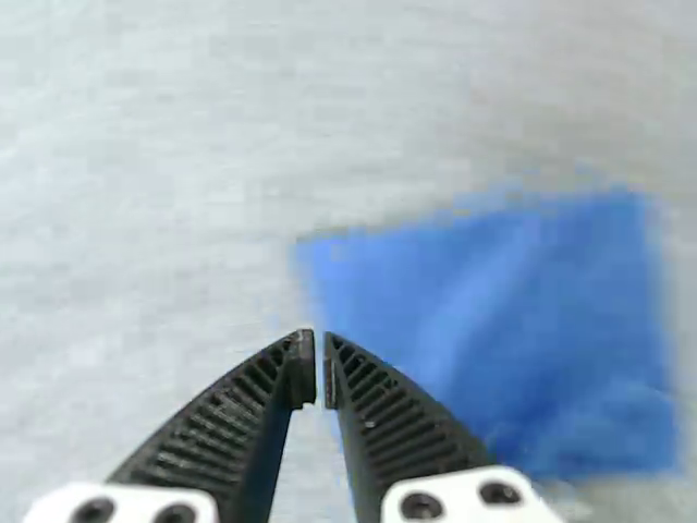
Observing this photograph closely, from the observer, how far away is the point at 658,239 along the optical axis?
0.264 meters

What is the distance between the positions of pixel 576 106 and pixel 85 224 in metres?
0.266

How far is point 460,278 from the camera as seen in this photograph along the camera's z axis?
0.264 metres

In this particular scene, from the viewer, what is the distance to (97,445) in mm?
272

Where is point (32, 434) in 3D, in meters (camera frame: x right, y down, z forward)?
(-0.166, 0.097, 0.272)

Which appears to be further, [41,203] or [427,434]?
[41,203]

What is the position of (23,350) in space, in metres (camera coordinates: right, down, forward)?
(-0.168, 0.050, 0.269)

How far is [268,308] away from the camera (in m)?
0.267

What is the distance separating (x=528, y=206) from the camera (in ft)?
0.860

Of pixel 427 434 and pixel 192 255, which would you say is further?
pixel 192 255

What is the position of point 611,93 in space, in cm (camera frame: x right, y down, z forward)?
(14.4, -8.6, 26.0)

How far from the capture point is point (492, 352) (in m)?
0.266

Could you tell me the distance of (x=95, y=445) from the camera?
0.893 ft

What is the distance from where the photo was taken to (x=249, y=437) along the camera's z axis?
0.089 meters

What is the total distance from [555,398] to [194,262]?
0.207m

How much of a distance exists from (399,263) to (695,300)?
0.524 feet

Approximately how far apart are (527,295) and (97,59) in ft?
0.845

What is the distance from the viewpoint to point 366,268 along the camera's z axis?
0.867ft

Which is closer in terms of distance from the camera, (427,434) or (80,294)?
(427,434)

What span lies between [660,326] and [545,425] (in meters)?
0.081

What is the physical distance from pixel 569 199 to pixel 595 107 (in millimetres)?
50
